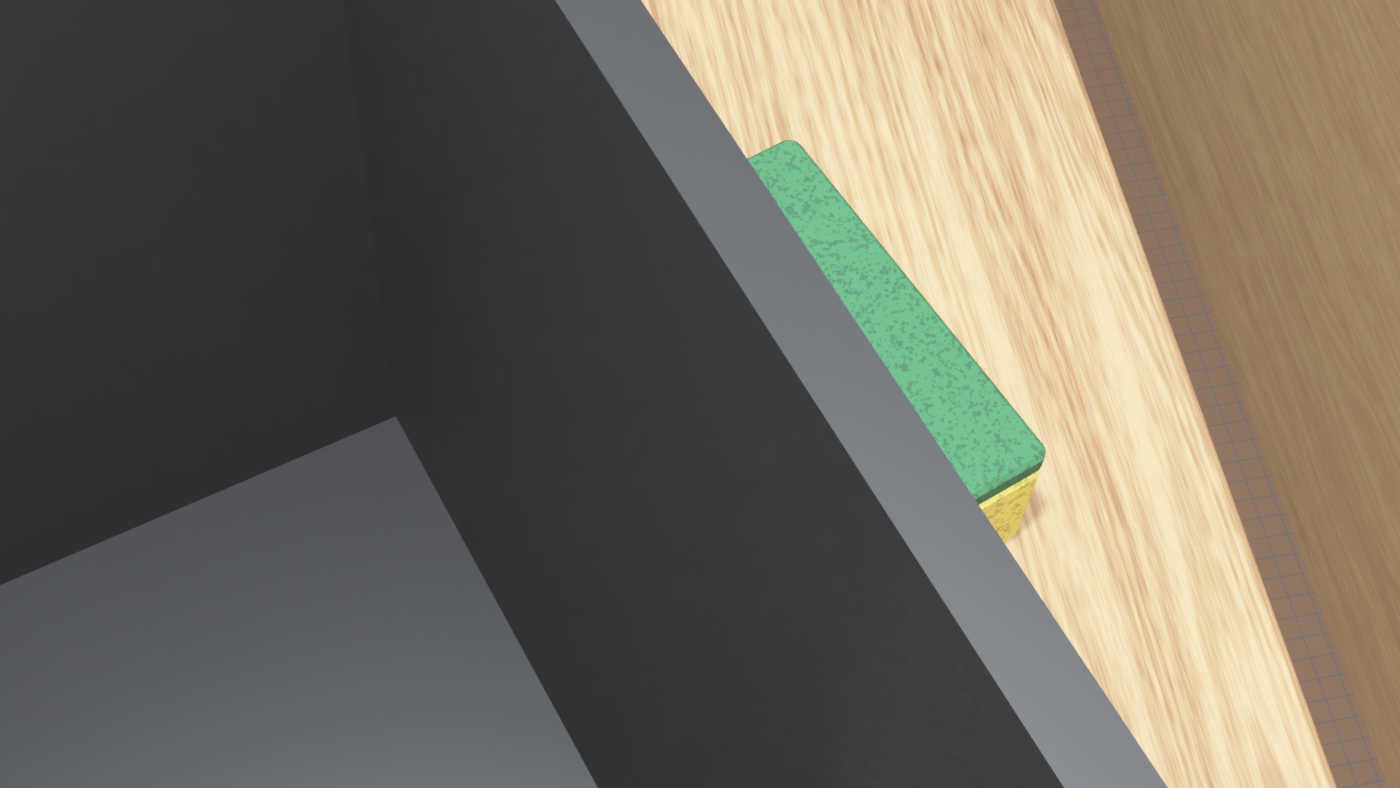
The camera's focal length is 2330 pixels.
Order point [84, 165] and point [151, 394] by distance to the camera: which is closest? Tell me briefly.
Closer: point [84, 165]
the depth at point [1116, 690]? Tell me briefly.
0.472m from the camera.
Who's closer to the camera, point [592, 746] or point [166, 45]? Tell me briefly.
Closer: point [166, 45]
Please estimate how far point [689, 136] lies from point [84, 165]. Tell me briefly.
That's roughly 0.152m.
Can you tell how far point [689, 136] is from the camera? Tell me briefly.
I'd estimate 0.264m.
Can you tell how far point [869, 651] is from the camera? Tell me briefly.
0.264m.
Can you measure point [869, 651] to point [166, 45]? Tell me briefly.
The distance is about 0.167m.
